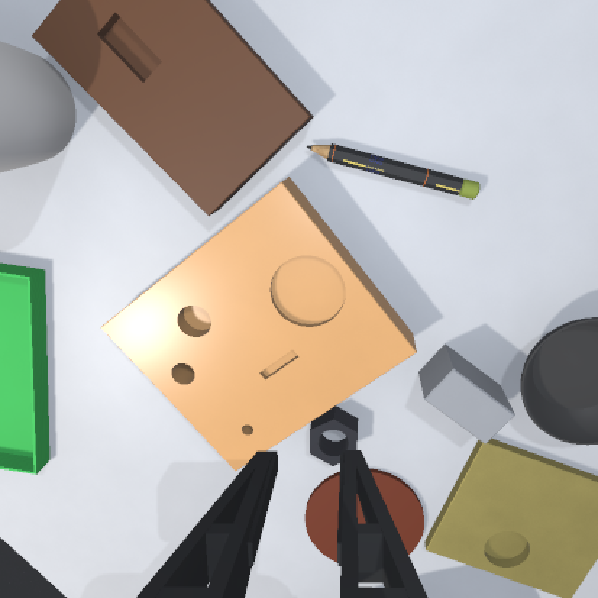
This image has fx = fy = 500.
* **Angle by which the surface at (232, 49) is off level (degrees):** 0°
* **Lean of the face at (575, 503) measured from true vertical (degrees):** 90°
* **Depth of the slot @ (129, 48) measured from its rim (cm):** 0.8 centimetres
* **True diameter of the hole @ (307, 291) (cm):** 4.5 centimetres
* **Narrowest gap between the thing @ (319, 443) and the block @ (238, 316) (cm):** 1.0 centimetres
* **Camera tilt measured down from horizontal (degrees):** 68°
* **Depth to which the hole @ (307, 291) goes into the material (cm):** 0.4 centimetres
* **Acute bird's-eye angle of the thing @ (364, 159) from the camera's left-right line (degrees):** 13°
